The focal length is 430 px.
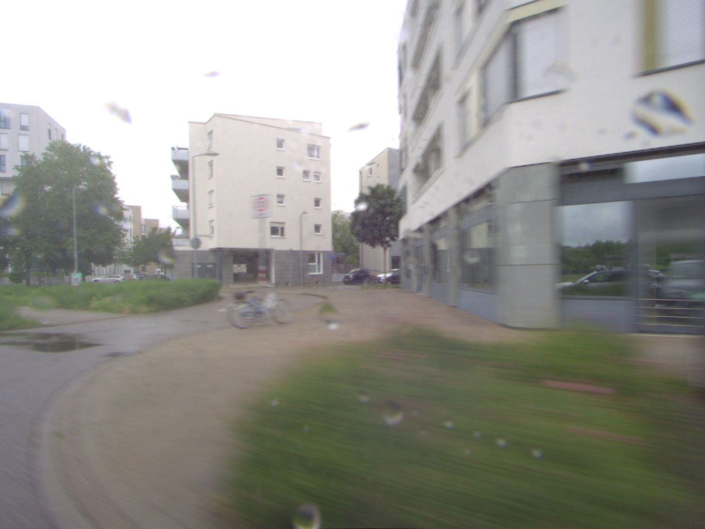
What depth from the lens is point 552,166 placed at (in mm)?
8616

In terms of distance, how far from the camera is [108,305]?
1763cm

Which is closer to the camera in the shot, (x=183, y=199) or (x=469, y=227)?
(x=469, y=227)

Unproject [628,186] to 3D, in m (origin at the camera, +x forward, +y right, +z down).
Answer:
(8.00, 5.24, -1.43)

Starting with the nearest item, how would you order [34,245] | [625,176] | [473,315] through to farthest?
[625,176] → [473,315] → [34,245]

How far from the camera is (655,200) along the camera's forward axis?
7.77 meters

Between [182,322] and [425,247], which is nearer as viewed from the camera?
[182,322]

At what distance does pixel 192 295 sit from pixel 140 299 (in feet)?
9.33

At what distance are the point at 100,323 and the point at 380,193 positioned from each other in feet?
81.6

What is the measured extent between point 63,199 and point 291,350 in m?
51.5

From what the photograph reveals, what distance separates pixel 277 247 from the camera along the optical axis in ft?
147

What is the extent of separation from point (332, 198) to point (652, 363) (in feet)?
145

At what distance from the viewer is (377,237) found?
3479 centimetres

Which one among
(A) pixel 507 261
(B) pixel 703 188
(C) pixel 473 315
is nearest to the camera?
(B) pixel 703 188

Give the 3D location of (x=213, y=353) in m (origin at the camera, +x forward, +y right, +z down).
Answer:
(7.91, -2.51, 1.55)

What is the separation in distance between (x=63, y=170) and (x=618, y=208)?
5622 centimetres

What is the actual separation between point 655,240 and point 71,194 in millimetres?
54790

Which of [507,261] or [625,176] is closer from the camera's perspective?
[625,176]

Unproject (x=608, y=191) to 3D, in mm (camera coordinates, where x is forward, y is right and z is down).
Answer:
(8173, 4944, -1358)

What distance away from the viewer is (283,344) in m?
8.44

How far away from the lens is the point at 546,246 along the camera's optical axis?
28.4ft

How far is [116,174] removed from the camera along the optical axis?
52591 millimetres

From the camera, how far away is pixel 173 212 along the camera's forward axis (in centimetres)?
4301
